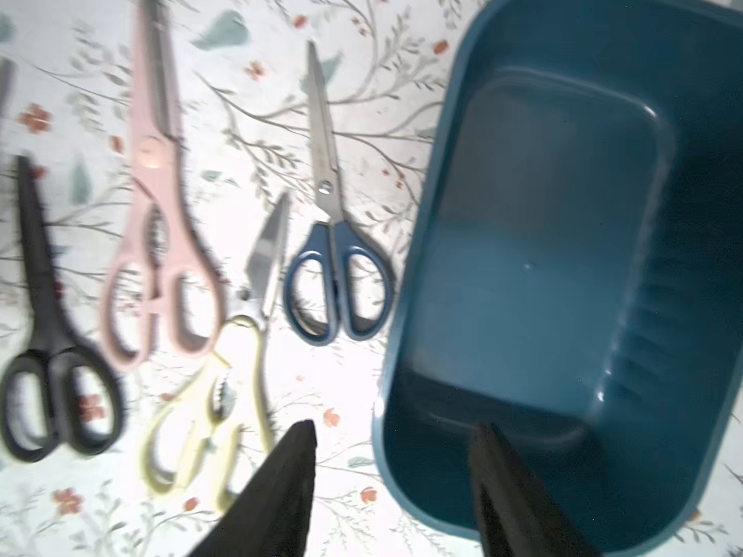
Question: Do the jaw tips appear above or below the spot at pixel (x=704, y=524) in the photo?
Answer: above

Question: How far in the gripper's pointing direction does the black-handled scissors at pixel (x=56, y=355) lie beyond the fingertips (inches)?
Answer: 4 inches

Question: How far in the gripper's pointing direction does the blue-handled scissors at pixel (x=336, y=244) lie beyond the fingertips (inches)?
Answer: 5 inches

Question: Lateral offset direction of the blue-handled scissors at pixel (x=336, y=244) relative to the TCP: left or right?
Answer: left

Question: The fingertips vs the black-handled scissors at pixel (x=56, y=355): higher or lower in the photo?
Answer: lower

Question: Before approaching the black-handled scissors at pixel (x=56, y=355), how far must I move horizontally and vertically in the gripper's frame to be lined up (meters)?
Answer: left: 0.22 meters, down: 0.07 meters

